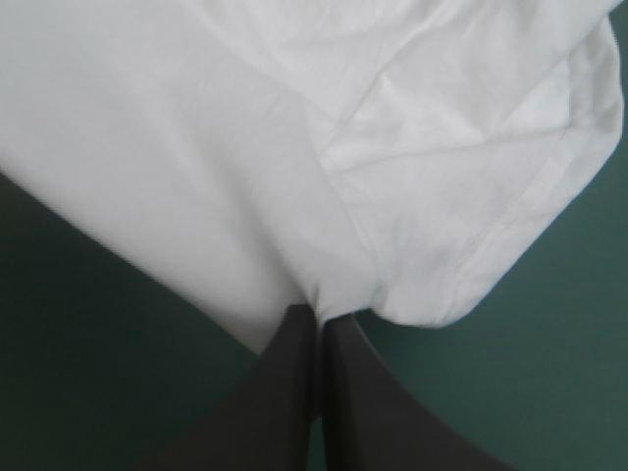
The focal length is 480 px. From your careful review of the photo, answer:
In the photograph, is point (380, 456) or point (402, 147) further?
point (402, 147)

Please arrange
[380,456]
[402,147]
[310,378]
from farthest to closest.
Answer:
[402,147]
[310,378]
[380,456]

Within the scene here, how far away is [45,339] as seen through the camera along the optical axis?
0.205 m

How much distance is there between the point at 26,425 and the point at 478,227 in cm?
20.2

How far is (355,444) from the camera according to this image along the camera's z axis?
66 mm

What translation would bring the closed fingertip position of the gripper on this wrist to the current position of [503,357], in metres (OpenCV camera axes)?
(0.077, 0.027, 0.077)

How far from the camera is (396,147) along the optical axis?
18.6 cm

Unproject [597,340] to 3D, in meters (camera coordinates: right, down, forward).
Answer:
(0.115, 0.052, 0.198)

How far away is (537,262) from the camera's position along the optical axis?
20.2 cm

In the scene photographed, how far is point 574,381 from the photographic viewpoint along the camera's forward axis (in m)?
0.197

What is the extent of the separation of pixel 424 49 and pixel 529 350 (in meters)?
0.130

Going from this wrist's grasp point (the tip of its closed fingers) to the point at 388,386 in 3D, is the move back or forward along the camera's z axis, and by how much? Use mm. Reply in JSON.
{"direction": "back", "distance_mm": 40}

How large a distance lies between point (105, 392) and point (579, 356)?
0.195 metres

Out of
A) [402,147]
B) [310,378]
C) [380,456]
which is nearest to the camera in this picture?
[380,456]

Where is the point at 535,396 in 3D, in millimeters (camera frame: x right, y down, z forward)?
(90, 75, 198)

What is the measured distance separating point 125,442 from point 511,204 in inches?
7.25

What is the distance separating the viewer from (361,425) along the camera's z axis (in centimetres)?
7.0

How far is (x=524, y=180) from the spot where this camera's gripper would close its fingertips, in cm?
12.1

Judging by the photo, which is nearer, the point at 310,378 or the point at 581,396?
the point at 310,378

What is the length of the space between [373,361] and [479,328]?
125 mm

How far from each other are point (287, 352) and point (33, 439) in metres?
0.170

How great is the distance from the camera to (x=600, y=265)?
0.201 metres

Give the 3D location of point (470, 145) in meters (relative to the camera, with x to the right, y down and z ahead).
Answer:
(0.063, -0.027, 0.194)

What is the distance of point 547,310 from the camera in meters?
0.201

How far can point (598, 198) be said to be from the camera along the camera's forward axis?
20.2 cm

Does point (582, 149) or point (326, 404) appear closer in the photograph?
point (326, 404)

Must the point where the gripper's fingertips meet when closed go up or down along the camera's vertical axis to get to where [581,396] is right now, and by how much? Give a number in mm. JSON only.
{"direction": "down", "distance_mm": 42}
